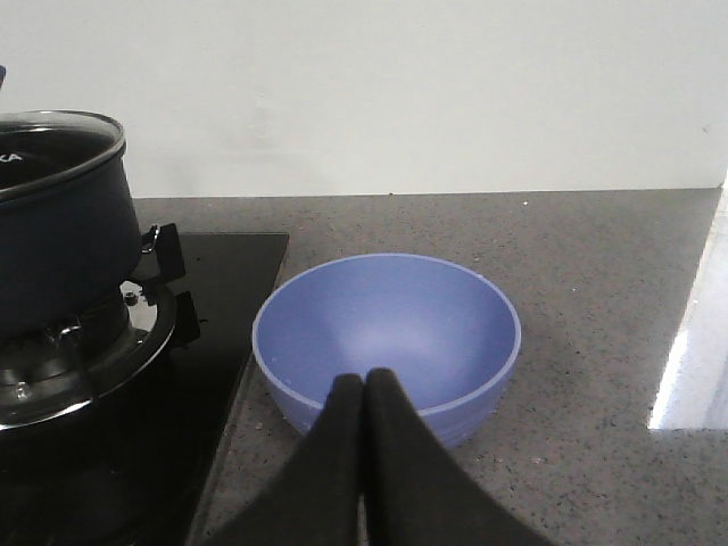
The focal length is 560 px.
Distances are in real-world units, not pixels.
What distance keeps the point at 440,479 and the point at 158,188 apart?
0.63 metres

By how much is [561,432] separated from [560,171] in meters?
0.39

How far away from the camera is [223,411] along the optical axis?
35.3 cm

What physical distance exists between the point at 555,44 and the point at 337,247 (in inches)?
12.11

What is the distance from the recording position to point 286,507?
0.224 feet

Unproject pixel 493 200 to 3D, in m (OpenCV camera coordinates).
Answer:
(0.138, -0.067, 0.614)

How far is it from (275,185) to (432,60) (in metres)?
0.22

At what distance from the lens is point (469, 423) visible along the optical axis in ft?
0.90

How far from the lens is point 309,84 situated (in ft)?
1.93

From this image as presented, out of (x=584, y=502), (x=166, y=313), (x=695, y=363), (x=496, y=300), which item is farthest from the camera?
(x=166, y=313)

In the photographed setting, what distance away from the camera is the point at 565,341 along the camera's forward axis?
40.7 cm

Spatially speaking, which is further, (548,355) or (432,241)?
(432,241)

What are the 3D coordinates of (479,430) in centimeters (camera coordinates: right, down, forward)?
(6.7, 10.2, 33.8)

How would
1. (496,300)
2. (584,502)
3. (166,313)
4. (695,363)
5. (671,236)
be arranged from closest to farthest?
1. (584,502)
2. (496,300)
3. (695,363)
4. (166,313)
5. (671,236)

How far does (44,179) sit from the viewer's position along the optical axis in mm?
299

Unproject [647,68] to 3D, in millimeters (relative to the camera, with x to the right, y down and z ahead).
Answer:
(292, -201, 587)

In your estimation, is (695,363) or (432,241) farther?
(432,241)

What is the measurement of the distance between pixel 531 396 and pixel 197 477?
0.21m

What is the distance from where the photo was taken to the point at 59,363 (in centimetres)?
36.4

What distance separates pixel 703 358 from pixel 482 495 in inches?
15.08

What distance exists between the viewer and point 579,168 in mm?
644

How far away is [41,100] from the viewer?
1.936 ft

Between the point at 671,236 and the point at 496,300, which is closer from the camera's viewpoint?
the point at 496,300
